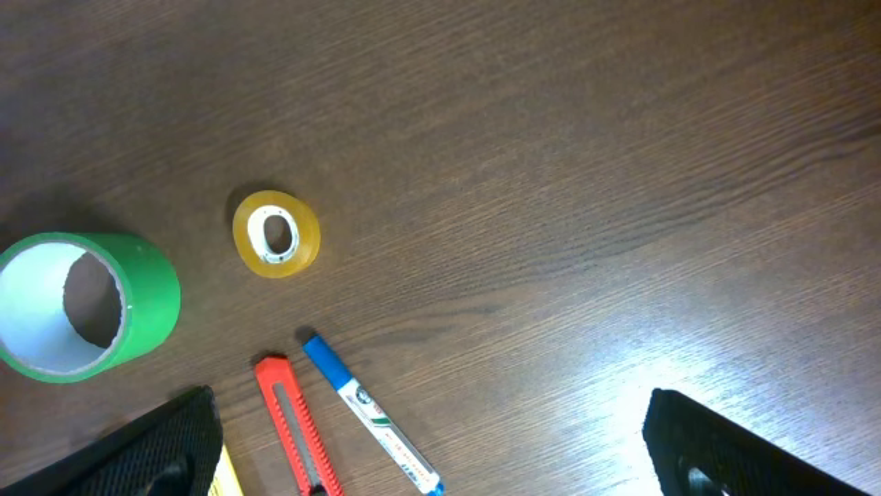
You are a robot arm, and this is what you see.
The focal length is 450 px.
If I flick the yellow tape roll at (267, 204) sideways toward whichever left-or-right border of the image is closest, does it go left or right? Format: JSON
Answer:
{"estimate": "left"}
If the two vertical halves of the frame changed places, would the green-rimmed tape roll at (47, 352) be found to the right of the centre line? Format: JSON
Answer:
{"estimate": "yes"}
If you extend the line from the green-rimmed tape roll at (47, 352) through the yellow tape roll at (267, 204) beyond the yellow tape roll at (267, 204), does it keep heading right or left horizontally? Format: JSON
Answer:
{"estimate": "right"}
